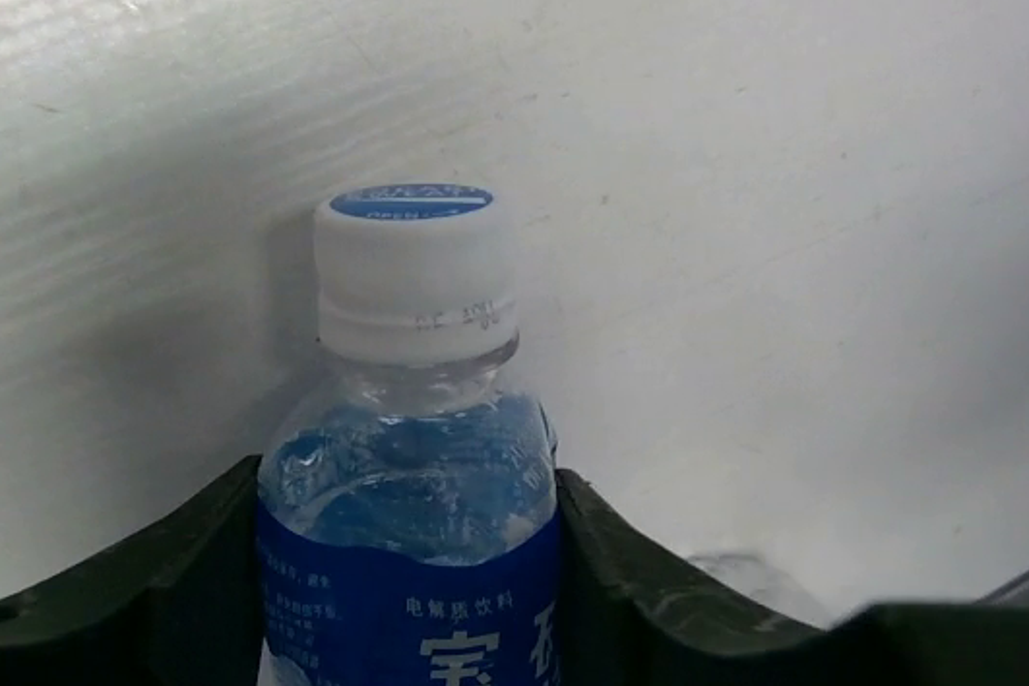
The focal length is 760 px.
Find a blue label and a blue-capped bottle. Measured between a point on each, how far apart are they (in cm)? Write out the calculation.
Blue label: pixel (413, 669), depth ≈ 11.2 cm
Blue-capped bottle: pixel (409, 524), depth ≈ 11.1 cm
Gap across the image ≈ 2.2 cm
Depth gap = 11.2 - 11.1 = 0.1 cm
Distance = √(gap across the image² + depth gap²) = √(2.2² + 0.1²) = 2.2 cm
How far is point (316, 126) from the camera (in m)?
0.136
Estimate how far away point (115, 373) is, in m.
0.140
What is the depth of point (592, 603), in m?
0.101
